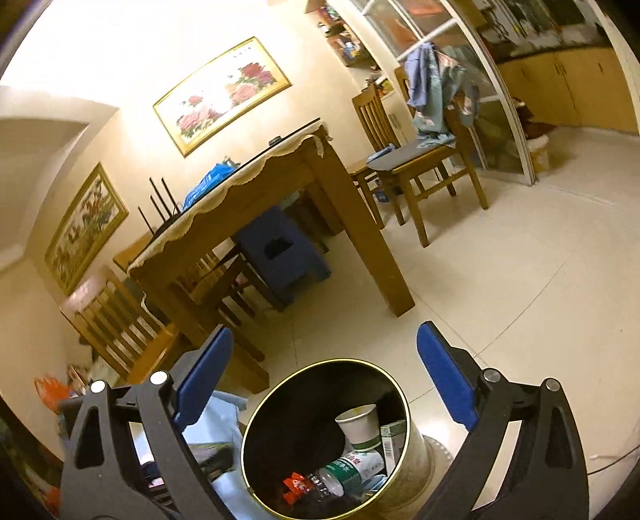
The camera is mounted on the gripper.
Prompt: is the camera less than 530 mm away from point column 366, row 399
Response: Yes

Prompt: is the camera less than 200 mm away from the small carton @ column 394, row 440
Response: No

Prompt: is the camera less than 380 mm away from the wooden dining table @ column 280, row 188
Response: No

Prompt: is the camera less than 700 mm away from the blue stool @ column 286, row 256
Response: No

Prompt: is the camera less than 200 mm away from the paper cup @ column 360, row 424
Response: No

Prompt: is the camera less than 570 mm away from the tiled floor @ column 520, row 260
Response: No

